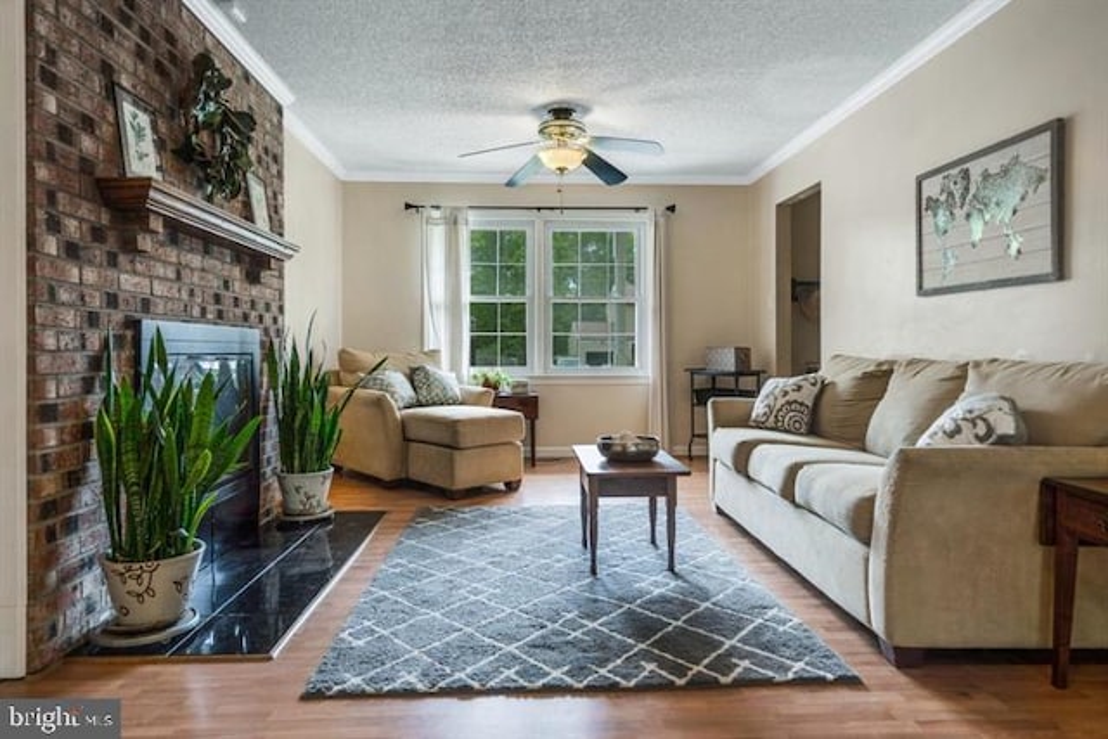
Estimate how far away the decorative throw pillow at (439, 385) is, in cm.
493.8
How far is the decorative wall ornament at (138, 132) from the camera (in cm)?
240.8
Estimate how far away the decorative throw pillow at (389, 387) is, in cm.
475.0
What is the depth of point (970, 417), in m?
2.238
